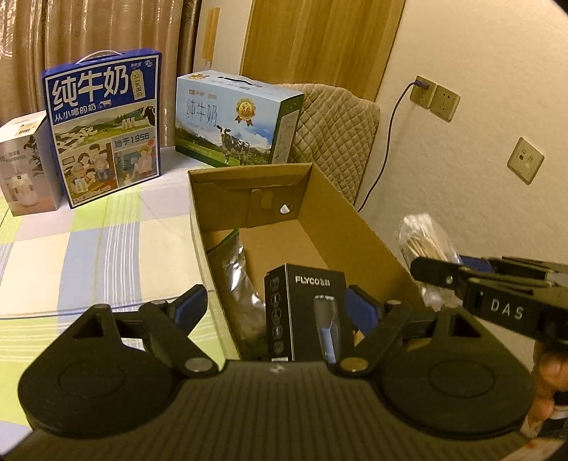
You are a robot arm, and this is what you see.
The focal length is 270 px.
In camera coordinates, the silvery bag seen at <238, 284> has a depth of 0.30 meters.
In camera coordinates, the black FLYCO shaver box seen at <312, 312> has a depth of 0.24 meters.
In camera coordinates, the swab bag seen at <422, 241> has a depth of 0.18 meters.
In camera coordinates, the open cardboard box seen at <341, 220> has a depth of 0.39 meters.
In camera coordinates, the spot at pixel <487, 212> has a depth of 0.55 meters.
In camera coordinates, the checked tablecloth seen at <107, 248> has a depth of 0.38 meters.
